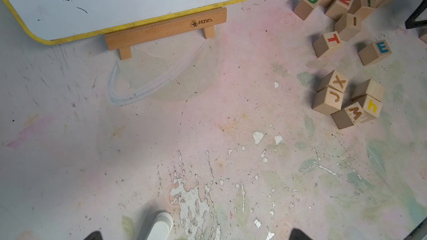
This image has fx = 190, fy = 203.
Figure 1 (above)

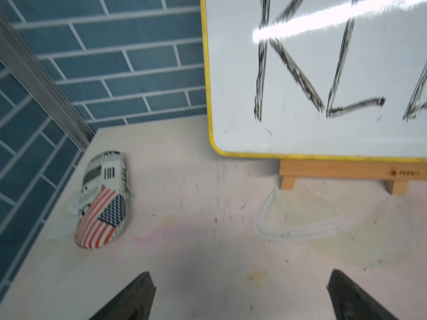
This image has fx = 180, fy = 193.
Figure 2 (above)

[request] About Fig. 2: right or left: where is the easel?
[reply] Right.
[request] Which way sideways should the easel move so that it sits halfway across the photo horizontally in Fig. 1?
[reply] Right.
